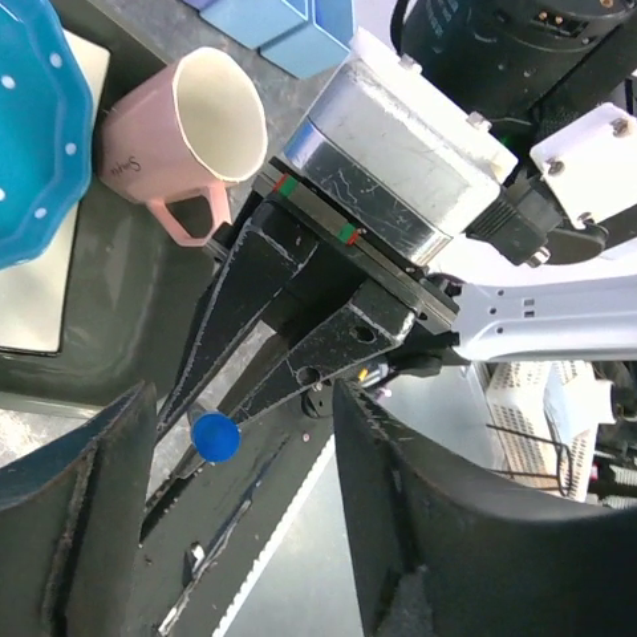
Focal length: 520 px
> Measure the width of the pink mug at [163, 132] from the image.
9.2 centimeters
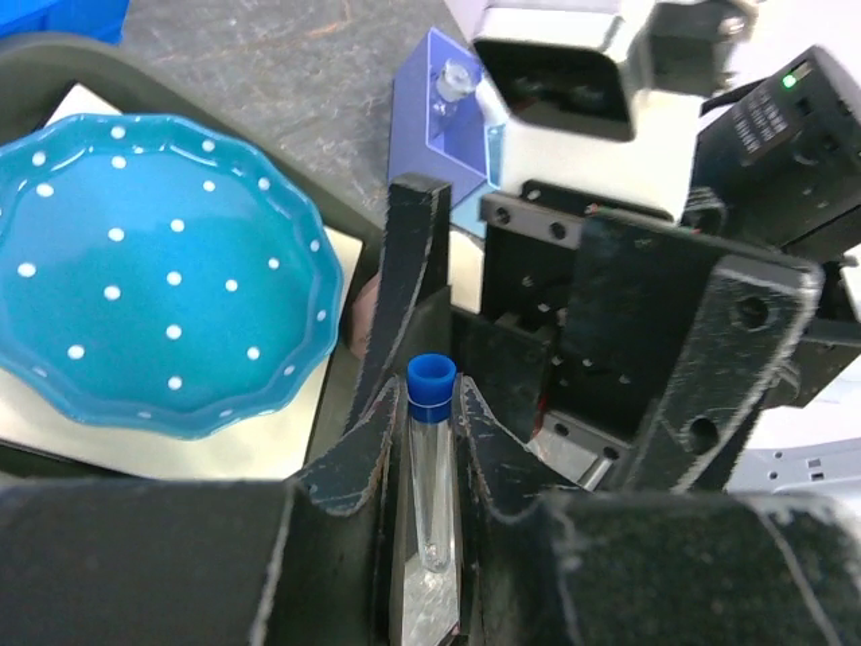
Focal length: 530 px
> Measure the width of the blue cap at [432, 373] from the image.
1.1 centimeters
